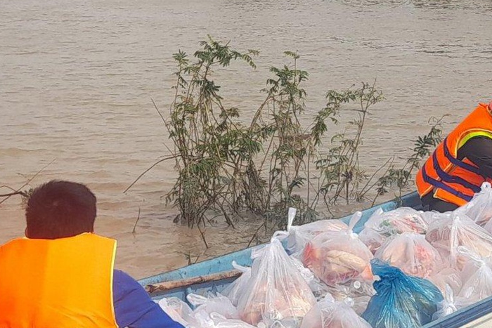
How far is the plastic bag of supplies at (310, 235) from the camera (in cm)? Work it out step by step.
Edges: (288, 250), (340, 220)
Actual size ~ 31.3 cm
Apparent size = sqrt((340 - 288)**2 + (250 - 220)**2) = 60 px
Focal length ~ 1030 px
Distance = focal length * actual size / apparent size = 1030 * 31.3 / 60 = 537.3 cm
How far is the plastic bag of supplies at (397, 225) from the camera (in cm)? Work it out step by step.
Edges: (359, 238), (423, 212)
Actual size ~ 37.6 cm
Apparent size = sqrt((423 - 359)**2 + (238 - 212)**2) = 69 px
Distance = focal length * actual size / apparent size = 1030 * 37.6 / 69 = 561.3 cm
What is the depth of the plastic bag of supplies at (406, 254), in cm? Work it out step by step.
Edges: (387, 239), (444, 267)
Actual size ~ 32.5 cm
Apparent size = sqrt((444 - 387)**2 + (267 - 239)**2) = 64 px
Distance = focal length * actual size / apparent size = 1030 * 32.5 / 64 = 523.0 cm
